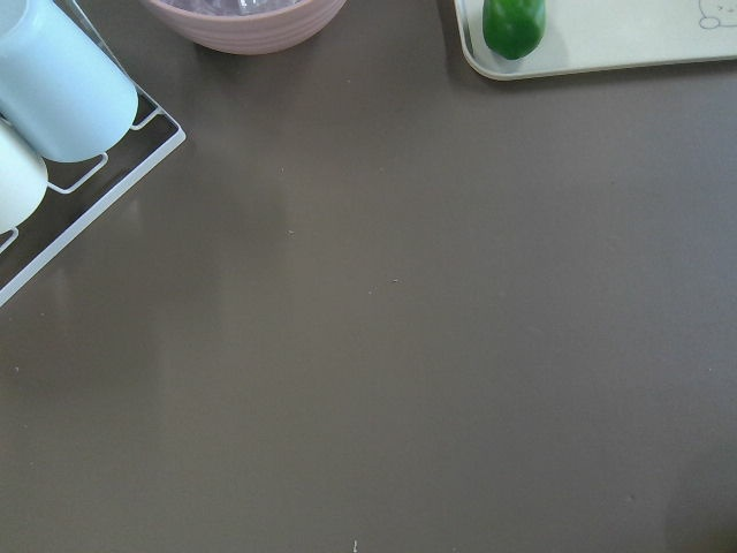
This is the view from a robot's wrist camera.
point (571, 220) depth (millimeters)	431
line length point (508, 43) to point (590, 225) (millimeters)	160
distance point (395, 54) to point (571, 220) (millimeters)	203
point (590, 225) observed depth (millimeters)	431
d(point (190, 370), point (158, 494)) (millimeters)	89
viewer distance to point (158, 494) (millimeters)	379
